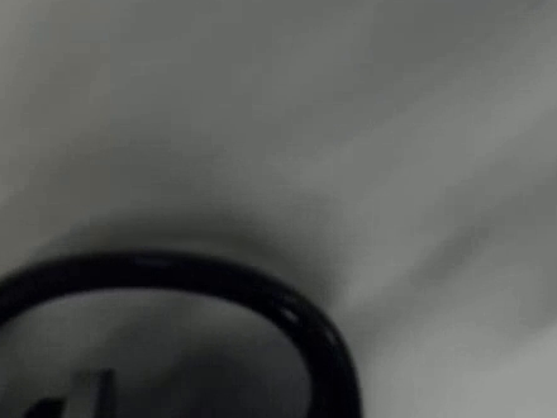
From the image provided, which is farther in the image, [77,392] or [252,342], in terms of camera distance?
[252,342]

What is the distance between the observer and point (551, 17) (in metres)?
0.179

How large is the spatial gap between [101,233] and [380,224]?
0.179ft

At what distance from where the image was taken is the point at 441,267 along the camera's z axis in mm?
192

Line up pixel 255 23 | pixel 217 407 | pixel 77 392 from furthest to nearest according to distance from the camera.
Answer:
1. pixel 217 407
2. pixel 255 23
3. pixel 77 392

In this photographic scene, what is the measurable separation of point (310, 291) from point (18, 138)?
0.213 ft

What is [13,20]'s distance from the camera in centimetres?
16.1

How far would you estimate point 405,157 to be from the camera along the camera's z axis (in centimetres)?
18.3

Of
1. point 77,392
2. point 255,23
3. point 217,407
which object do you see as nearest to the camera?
point 77,392

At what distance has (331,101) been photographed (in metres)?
0.176

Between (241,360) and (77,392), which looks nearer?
(77,392)

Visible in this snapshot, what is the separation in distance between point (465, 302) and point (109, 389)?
8.3cm

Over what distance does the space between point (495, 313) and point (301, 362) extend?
0.042 meters

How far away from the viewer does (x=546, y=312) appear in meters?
0.200

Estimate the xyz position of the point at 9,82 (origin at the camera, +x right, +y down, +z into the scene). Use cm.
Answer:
(-4.8, -2.2, 16.4)

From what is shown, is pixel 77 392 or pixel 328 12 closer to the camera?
pixel 77 392

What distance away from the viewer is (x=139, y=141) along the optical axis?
172 millimetres

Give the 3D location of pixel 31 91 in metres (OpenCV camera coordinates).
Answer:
(-0.044, -0.021, 0.165)

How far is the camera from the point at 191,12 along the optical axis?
16.6 centimetres

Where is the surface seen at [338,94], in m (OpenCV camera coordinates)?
(0.011, -0.021, 0.176)

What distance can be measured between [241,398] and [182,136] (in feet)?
0.184

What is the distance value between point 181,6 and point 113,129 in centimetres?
2.5

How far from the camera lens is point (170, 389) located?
0.611 feet
